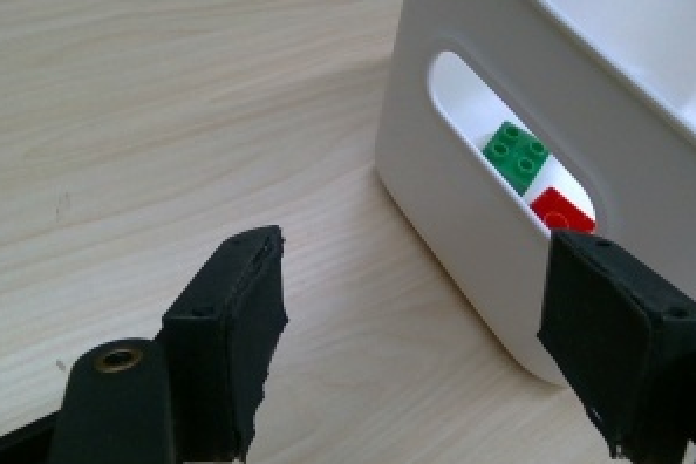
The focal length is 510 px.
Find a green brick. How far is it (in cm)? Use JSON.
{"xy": [516, 153], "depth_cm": 28.4}
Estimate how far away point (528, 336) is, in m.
0.212
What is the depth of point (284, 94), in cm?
30.9
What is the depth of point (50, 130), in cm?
26.8
